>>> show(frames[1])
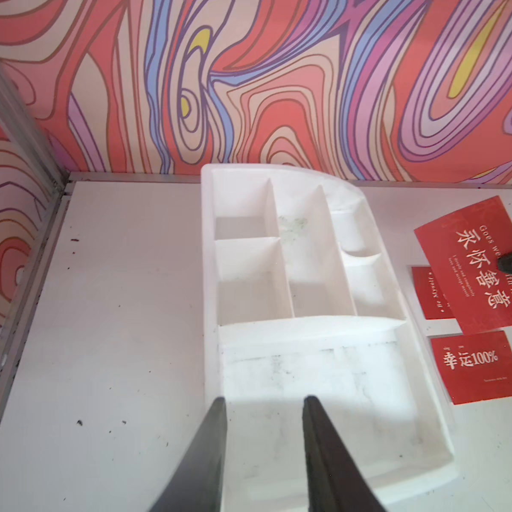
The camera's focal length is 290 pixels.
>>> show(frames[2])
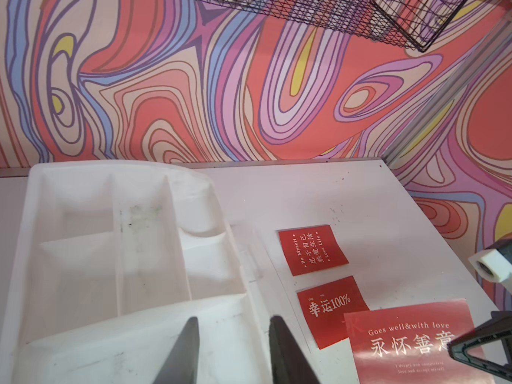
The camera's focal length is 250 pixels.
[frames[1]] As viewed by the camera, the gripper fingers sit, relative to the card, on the left.
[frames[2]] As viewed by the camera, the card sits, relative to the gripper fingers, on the right.
